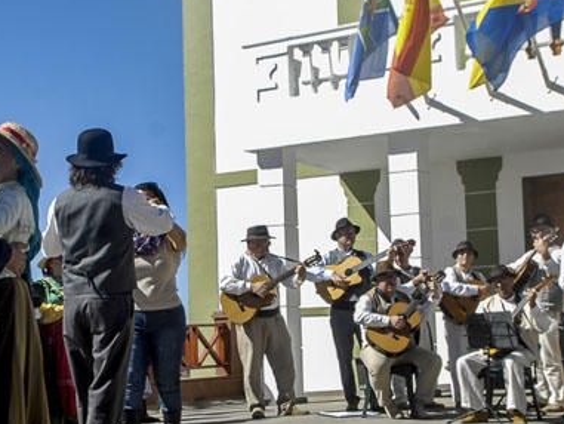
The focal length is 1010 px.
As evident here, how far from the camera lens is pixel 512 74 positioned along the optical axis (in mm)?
11571

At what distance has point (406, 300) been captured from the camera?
32.5ft

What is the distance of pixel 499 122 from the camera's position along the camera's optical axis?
11801 mm

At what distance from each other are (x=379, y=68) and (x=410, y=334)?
3.83 m

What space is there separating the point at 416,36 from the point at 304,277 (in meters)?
3.13

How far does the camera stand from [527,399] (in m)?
10.1

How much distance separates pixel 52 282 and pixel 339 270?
9.72 ft

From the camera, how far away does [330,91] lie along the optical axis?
12.6m

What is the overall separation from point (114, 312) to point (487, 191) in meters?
9.43

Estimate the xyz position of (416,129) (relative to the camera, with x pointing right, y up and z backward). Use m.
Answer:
(1.59, 0.97, -12.12)

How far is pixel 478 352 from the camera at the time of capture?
367 inches

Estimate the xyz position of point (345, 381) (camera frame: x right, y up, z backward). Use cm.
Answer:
(64, -173, -1020)

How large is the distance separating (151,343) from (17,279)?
2.54m

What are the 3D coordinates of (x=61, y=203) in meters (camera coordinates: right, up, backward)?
(-1.22, 0.04, -5.52)

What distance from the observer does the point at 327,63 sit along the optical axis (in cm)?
1265

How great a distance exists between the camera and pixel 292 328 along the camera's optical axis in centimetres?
1228

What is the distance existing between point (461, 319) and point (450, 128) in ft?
9.16

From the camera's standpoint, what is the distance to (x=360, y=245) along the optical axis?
14.5 metres
